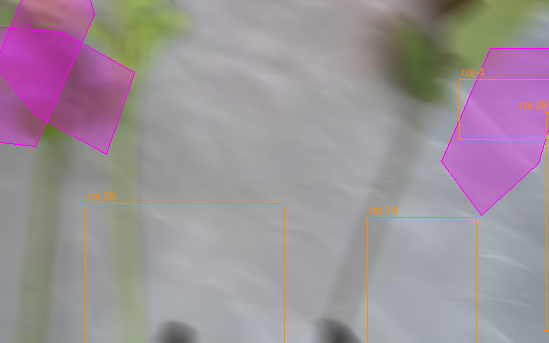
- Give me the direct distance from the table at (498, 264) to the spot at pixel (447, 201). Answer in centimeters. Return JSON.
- {"estimate_cm": 5.2}
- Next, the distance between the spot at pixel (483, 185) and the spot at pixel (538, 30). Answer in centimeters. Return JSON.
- {"estimate_cm": 16.4}
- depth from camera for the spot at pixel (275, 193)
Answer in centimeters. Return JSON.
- {"estimate_cm": 30.9}
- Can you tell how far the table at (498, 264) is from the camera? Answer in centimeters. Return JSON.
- {"estimate_cm": 30.2}
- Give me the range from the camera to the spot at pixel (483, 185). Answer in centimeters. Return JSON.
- {"estimate_cm": 31.8}
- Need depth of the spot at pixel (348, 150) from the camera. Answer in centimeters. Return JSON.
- {"estimate_cm": 32.2}
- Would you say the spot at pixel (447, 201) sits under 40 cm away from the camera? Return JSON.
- {"estimate": true}
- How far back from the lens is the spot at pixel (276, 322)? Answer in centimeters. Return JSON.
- {"estimate_cm": 28.4}
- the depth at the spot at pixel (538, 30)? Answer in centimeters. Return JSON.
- {"estimate_cm": 36.4}
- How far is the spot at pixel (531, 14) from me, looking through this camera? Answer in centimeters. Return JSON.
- {"estimate_cm": 30.2}
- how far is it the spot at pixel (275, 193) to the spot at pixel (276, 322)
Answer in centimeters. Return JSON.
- {"estimate_cm": 8.6}
